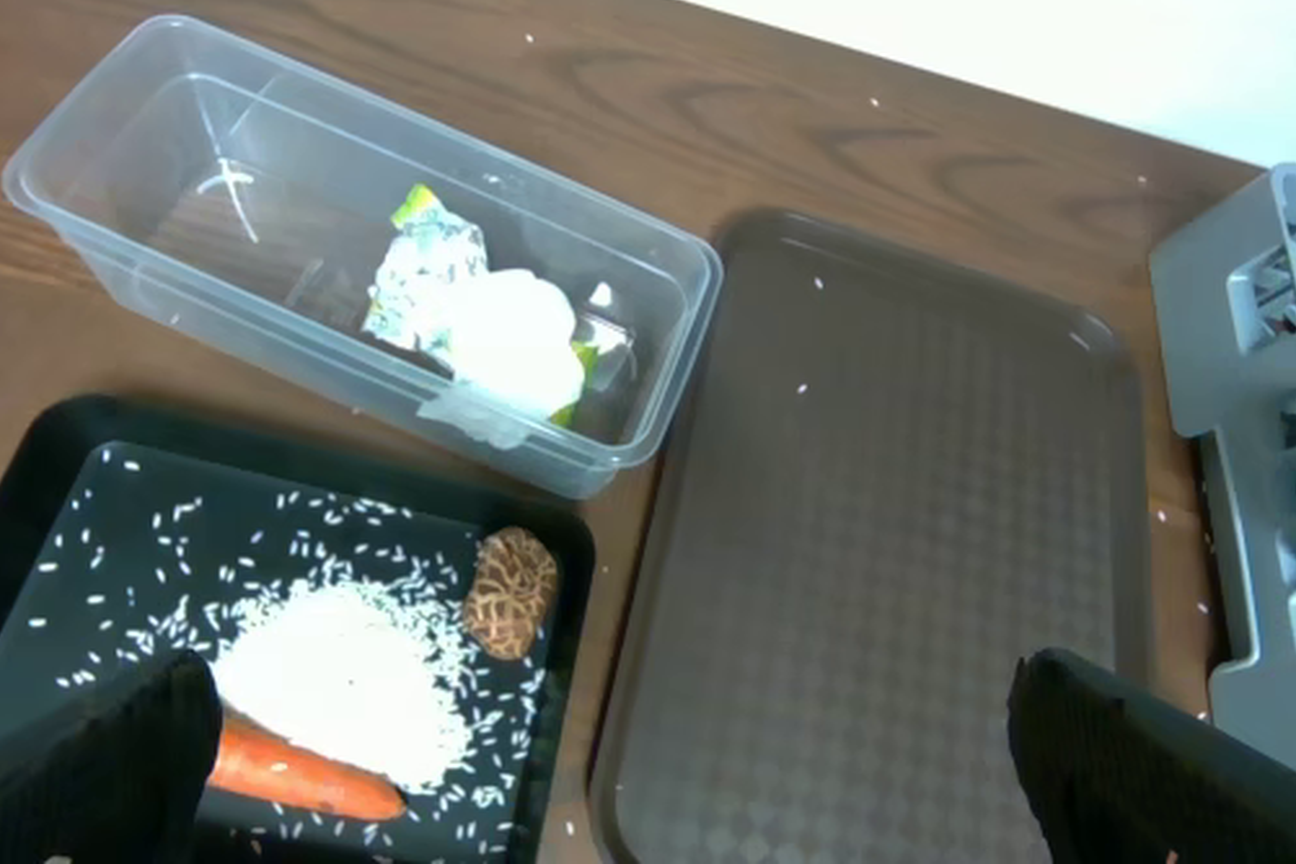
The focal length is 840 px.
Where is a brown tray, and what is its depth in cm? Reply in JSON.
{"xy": [898, 539], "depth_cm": 48.9}
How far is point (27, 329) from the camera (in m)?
0.44
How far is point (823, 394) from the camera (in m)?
0.52
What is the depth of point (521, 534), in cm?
42.8
